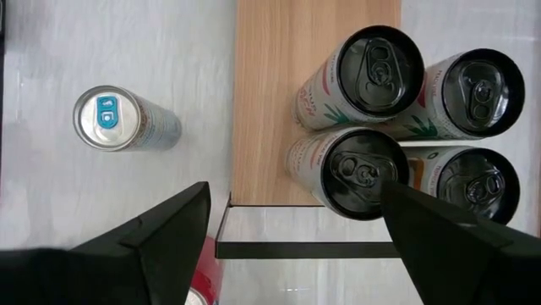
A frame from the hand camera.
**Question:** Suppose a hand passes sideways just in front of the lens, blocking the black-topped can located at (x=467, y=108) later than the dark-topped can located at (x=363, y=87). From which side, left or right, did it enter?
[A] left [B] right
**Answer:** A

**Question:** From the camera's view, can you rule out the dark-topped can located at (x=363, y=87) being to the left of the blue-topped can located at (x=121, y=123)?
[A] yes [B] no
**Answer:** A

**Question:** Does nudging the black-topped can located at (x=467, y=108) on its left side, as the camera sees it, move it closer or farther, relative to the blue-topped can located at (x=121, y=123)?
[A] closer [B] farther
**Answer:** B

